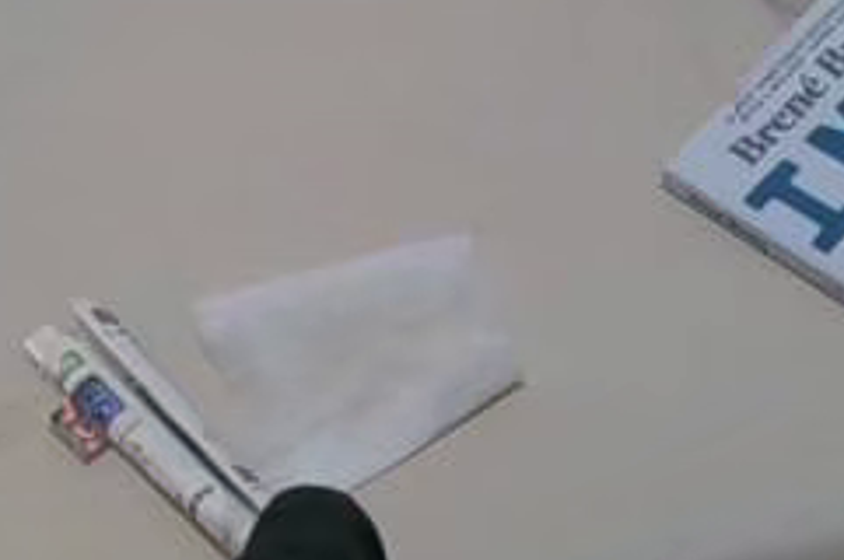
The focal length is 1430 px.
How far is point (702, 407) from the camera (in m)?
0.462
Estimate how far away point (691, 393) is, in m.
0.465
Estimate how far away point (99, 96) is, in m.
0.575
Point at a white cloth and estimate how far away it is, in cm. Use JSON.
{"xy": [362, 358], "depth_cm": 47.4}
